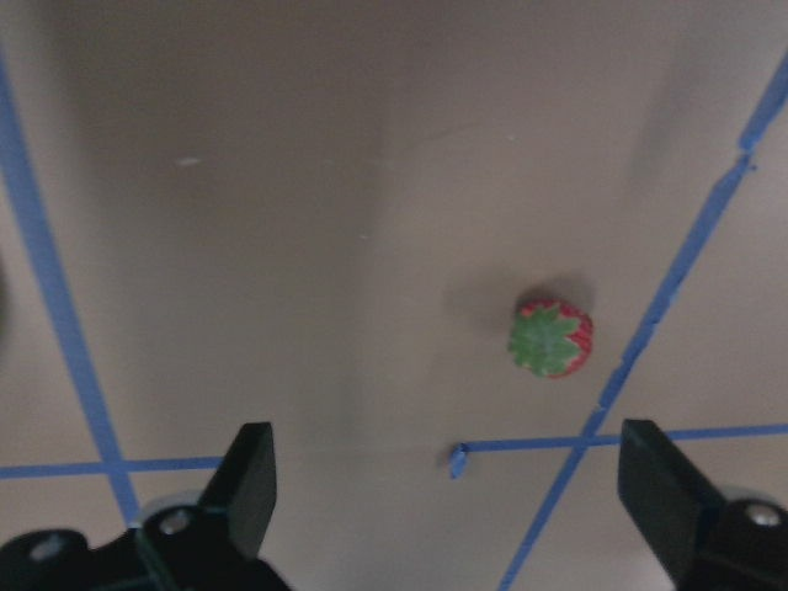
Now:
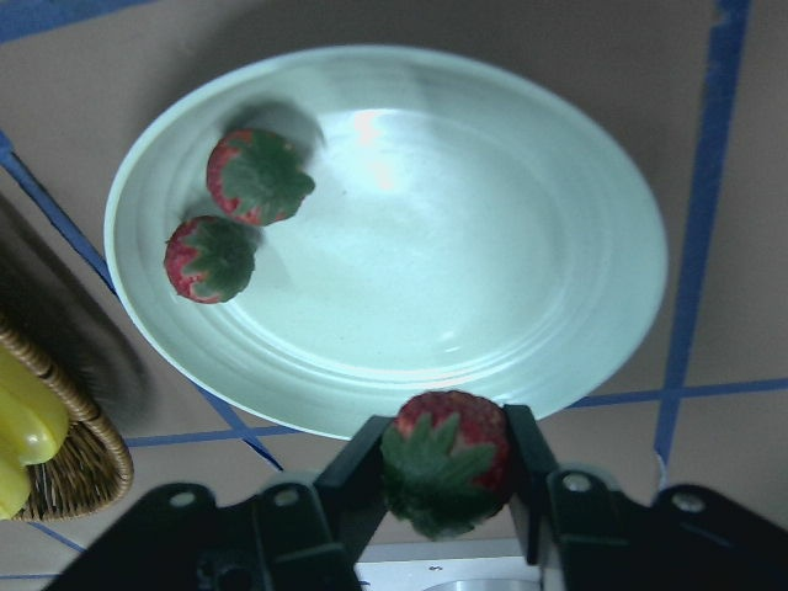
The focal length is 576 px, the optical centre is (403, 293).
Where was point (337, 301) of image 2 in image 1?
out of view
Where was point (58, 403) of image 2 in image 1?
out of view
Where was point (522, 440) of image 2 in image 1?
on the gripper
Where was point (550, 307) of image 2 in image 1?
out of view
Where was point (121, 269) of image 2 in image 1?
out of view
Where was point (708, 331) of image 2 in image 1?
[120, 400]
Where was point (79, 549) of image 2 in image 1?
out of view
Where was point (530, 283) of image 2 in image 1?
out of view
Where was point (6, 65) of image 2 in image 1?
out of view
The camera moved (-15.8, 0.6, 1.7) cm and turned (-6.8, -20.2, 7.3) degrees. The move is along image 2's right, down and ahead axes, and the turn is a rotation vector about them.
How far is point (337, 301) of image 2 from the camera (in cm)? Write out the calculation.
Same point in image 1: out of view, so can't triangulate
Depth by eye ≈ 23.8 cm
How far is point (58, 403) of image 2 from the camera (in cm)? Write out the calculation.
Same point in image 1: out of view, so can't triangulate
Depth by eye ≈ 26.8 cm
